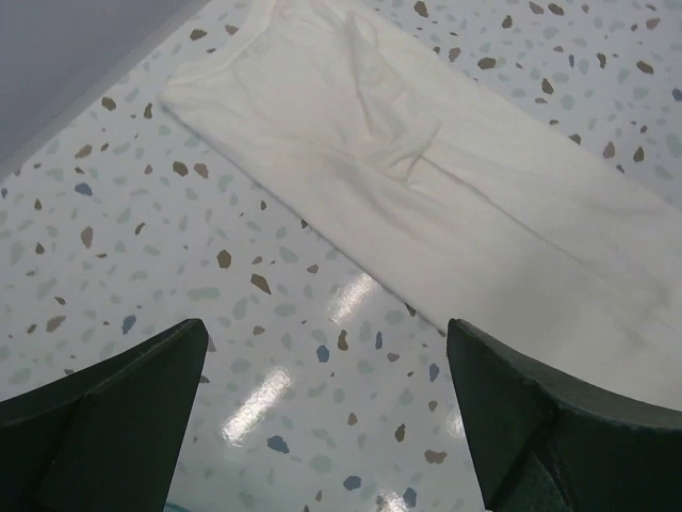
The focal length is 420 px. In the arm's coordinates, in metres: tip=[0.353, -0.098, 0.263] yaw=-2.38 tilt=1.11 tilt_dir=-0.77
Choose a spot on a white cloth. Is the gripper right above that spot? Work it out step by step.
White cloth: pixel (503, 229)
Spot straight below the gripper: (358, 355)
Offset right in the picture ≈ 0.146 m
Offset up in the picture ≈ 0.120 m
Picture right, in the arm's axes = (cos(yaw), sin(yaw)) = (cos(-2.38), sin(-2.38)) = (-0.724, -0.690)
Picture up, in the arm's axes = (-sin(yaw), cos(yaw)) = (0.690, -0.724)
Move = offset right · picture right + offset up · picture up = 0.146 · (-0.724, -0.690) + 0.120 · (0.690, -0.724) = (-0.023, -0.188) m
Target = tip + move = (0.353, -0.098) + (-0.023, -0.188) = (0.330, -0.286) m
Length of the move = √((-0.023)² + (-0.188)²) = 0.189 m
Lined up (within 0.02 m)? 0.189 ≥ 0.02, so no
